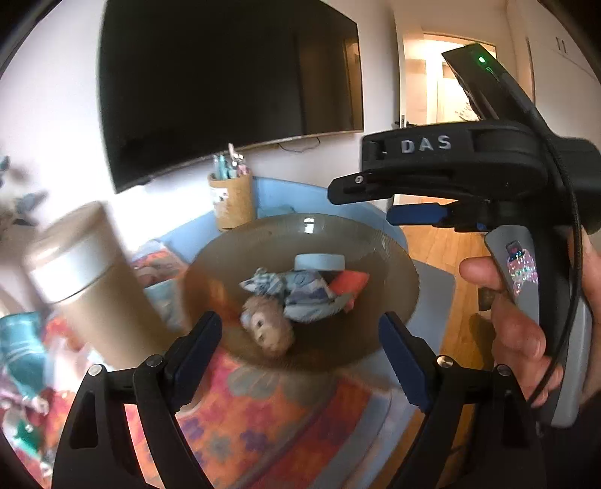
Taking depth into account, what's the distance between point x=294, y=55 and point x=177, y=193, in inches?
20 inches.
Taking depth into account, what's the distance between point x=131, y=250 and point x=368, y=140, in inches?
22 inches.
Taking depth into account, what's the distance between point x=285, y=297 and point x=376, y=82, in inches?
55 inches.
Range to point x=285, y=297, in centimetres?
24 centimetres.
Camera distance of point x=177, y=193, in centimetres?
50 centimetres.
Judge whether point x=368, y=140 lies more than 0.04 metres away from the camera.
Yes.
